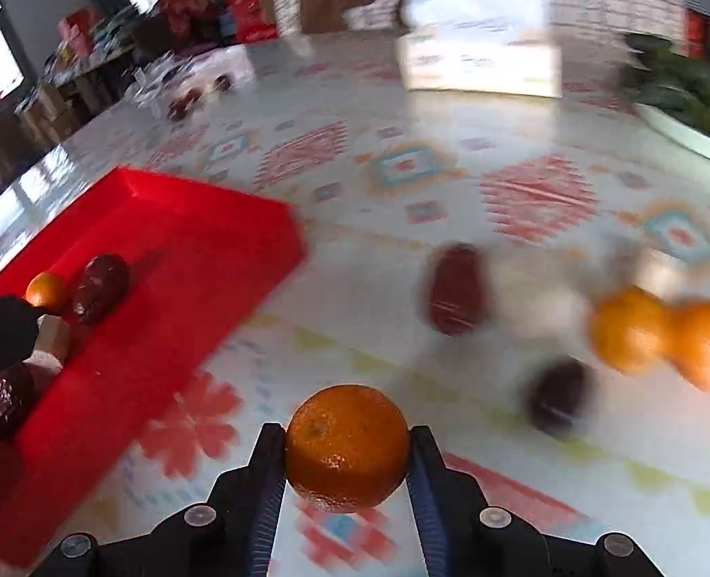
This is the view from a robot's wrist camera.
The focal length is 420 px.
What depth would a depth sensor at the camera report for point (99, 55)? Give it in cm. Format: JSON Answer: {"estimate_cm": 294.3}
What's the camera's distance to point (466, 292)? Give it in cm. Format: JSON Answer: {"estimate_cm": 16.3}
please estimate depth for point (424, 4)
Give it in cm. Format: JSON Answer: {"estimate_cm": 33.3}
